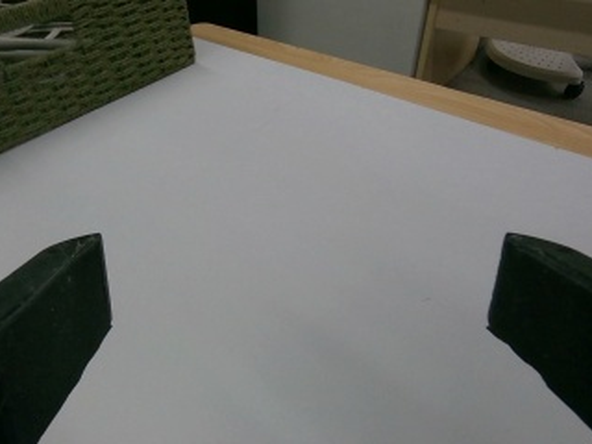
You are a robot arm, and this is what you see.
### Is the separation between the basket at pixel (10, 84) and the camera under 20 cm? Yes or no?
No

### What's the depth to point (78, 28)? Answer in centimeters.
About 39.5 cm

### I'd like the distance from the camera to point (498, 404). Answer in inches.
About 8.4 in

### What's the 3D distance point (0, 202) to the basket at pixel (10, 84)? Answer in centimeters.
About 12.3 cm

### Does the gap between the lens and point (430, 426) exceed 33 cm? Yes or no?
No

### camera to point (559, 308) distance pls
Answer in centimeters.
About 7.9 cm

